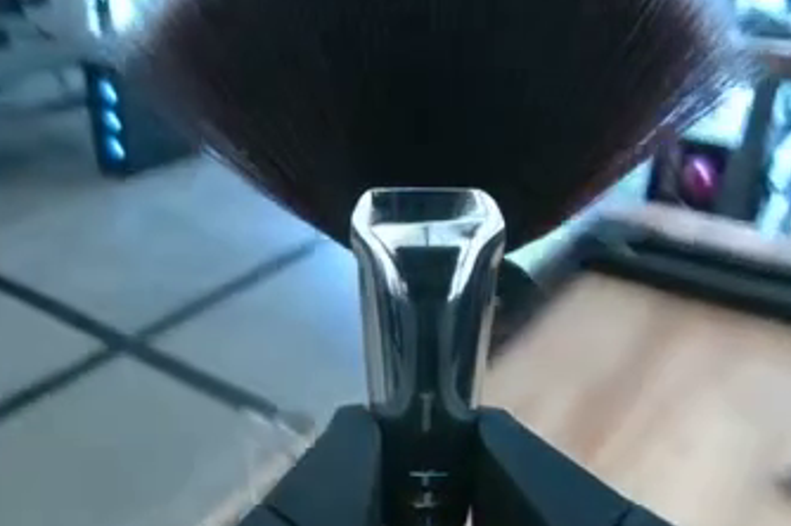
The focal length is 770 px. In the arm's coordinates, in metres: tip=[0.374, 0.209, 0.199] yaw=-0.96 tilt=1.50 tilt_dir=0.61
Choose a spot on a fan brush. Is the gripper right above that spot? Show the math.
Fan brush: pixel (429, 93)
Where the gripper would land: (428, 446)
Gap right in the image: about 0.001 m
Gap up in the image: about 0.008 m
Image right, in the arm's axes = (cos(yaw), sin(yaw)) = (cos(-0.96), sin(-0.96)) = (0.574, -0.819)
Image up, in the arm's axes = (-sin(yaw), cos(yaw)) = (0.819, 0.574)
Move = gap right * image right + gap up * image up = 0.001 * (0.574, -0.819) + 0.008 * (0.819, 0.574) = (0.007, 0.004) m
Target = tip + move = (0.374, 0.209) + (0.007, 0.004) = (0.381, 0.213) m
Distance to move = sqrt(0.007^2 + 0.004^2) = 0.008 m
Lined up (within 0.02 m)? 0.008 < 0.02, so yes
